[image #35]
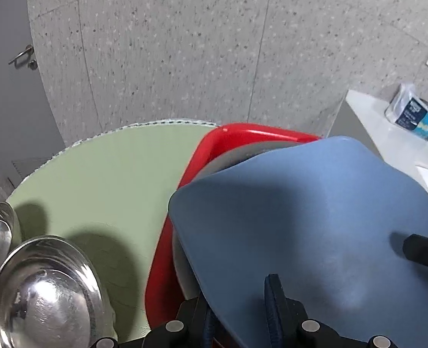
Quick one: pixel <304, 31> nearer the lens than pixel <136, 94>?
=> Yes.
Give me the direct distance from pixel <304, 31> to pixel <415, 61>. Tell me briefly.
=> My estimate is 42.4 cm.
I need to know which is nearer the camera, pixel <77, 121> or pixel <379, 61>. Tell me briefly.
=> Closer: pixel <379, 61>
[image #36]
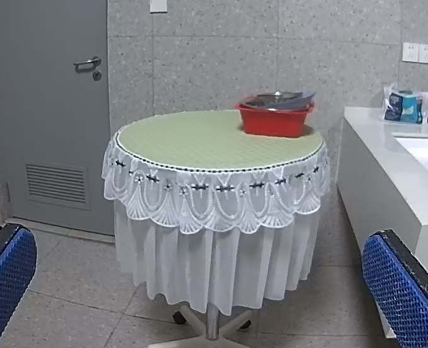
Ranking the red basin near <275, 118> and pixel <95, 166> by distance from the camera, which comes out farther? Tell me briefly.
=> I'd go with pixel <95, 166>.
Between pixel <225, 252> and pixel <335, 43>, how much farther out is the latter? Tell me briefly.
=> Approximately 74.7 cm.
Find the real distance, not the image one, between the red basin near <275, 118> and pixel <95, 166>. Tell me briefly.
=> Approximately 129.8 cm.
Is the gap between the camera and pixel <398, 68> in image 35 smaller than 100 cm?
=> Yes.
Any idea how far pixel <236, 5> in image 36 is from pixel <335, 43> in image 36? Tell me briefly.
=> It's about 47.6 cm.
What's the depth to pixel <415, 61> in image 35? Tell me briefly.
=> Looks like 54.9 cm.
